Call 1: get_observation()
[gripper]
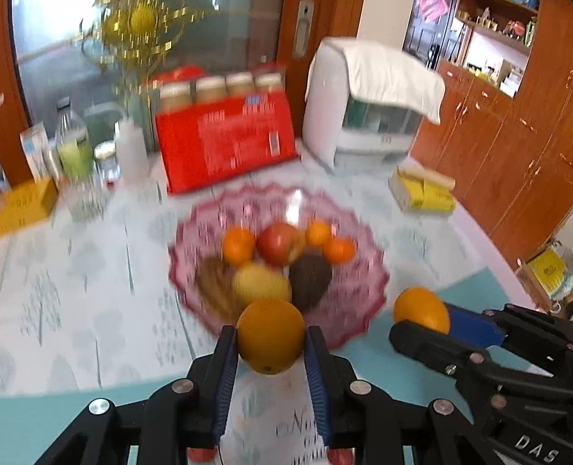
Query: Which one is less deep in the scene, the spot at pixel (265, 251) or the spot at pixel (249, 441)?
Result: The spot at pixel (249, 441)
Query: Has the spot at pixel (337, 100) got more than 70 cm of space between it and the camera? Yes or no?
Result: No
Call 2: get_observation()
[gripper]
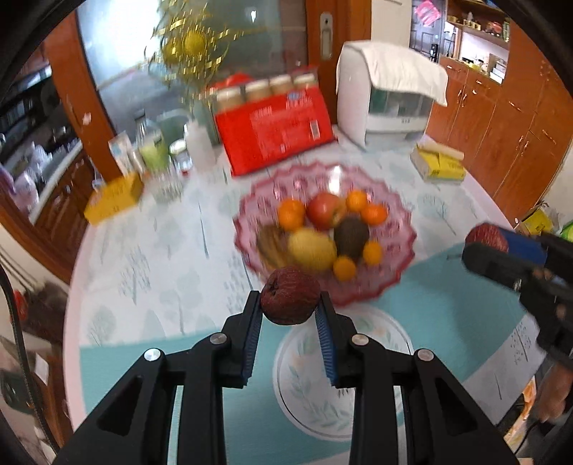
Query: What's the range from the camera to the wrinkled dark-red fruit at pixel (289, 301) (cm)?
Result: Roughly 10.2 cm
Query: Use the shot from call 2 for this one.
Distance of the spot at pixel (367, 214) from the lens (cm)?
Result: Roughly 32.7 cm
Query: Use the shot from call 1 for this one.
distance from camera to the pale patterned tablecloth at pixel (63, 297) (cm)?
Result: Roughly 30.5 cm
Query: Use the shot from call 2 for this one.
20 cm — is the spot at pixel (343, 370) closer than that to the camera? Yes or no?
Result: Yes
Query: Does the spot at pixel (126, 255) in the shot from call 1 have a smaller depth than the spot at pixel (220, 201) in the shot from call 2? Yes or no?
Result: Yes
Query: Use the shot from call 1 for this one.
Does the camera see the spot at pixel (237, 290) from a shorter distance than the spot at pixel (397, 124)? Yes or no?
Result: Yes
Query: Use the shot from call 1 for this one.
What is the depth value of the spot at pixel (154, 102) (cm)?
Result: Roughly 40.2 cm
